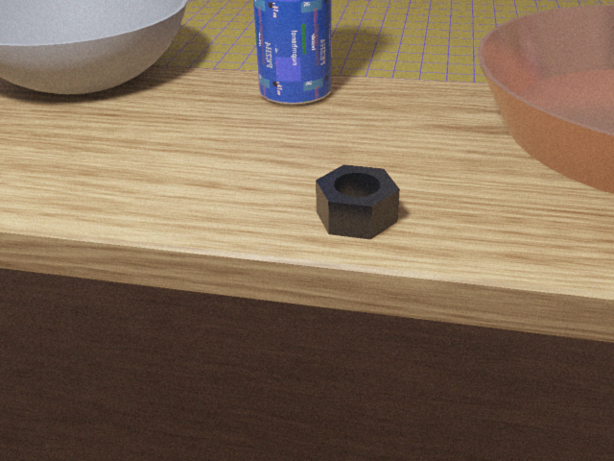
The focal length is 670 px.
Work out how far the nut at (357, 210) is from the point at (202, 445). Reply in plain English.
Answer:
That's roughly 804 millimetres.
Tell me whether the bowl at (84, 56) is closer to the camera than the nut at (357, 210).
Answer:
no
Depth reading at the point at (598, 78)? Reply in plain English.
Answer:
Roughly 495 millimetres from the viewpoint.
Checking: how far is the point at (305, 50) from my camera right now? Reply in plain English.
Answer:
It's about 450 millimetres away.
